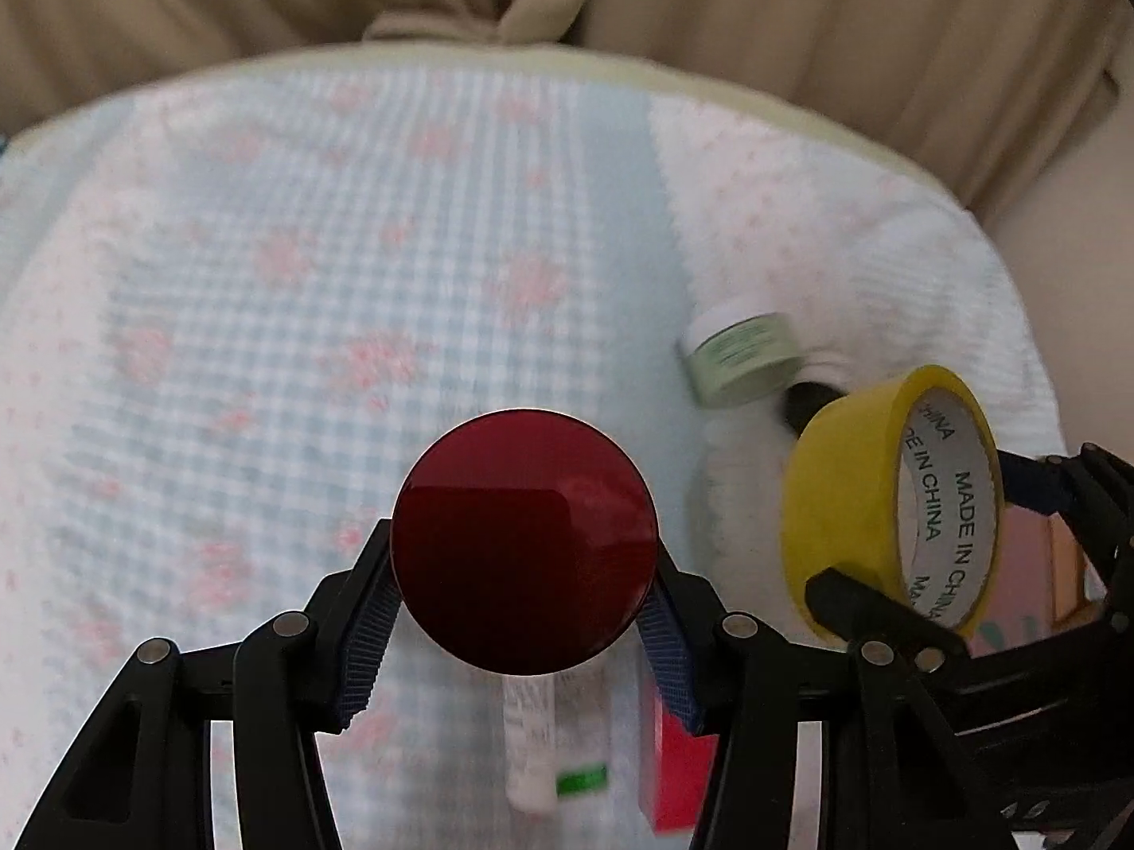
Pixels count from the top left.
Depth check: is the green label closer to or farther from the camera than the dark red lid is? Answer closer or farther.
Farther

Robot gripper fingers open to 0.036 metres: is the dark red lid too wide to fit between them? Write 1 for yes and 0 for no.
1

Horizontally in the photo, is the path from the dark red lid to the roll to the right or to the left?
Right

Suppose the green label doesn't move. Would the roll have to travel farther from the camera or closer to the camera to reach it?
Farther

Does the roll appear to the left or to the right of the green label in the frame?
Right

Would a robot that picked up the red box @ 677,771 and carried it to the roll need to move it farther from the camera or closer to the camera?
Closer

Which way does the red box @ 677,771 have to go in the picture to reach the roll? Up or down?
Up

